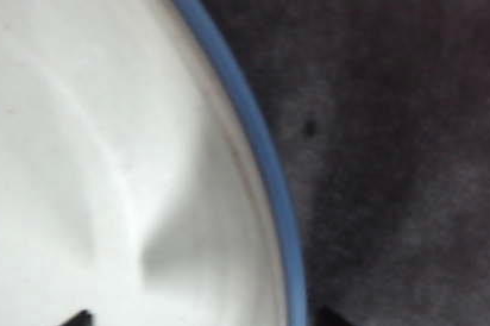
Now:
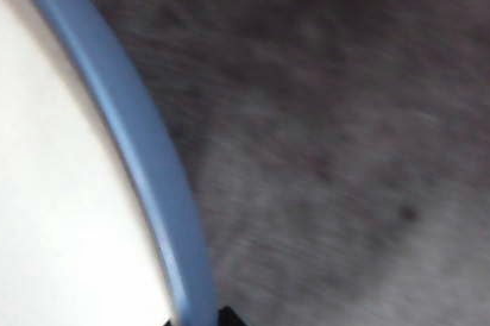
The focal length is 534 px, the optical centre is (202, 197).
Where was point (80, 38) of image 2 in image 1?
moved
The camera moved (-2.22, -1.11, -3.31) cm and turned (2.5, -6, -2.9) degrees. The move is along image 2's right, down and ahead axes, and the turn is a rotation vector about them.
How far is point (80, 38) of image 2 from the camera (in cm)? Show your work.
Match in image 1: it moved, so can't triangulate
Depth by eye ≈ 8.0 cm
